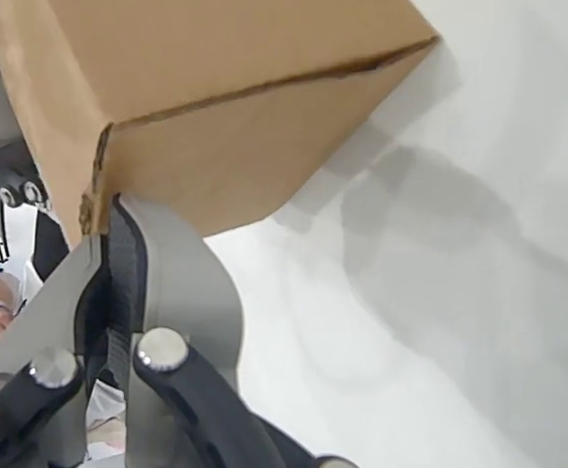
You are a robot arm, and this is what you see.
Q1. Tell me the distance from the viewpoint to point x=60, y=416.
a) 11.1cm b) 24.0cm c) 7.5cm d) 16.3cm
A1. c) 7.5cm

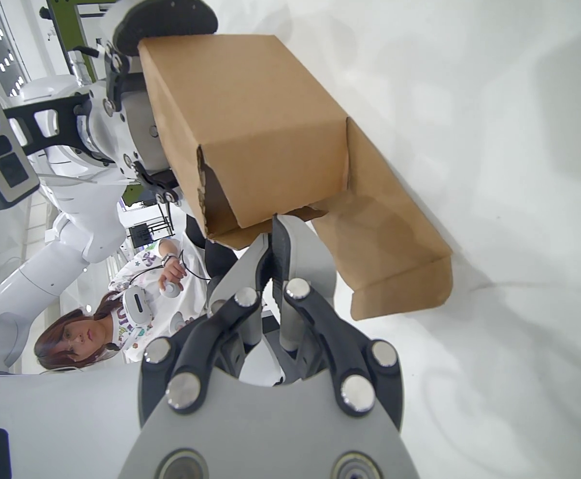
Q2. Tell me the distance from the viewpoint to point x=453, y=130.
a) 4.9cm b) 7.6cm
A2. b) 7.6cm

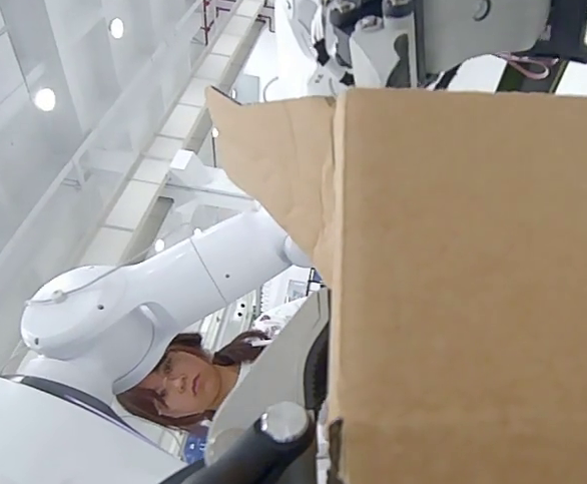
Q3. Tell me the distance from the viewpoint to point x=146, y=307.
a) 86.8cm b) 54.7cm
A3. b) 54.7cm

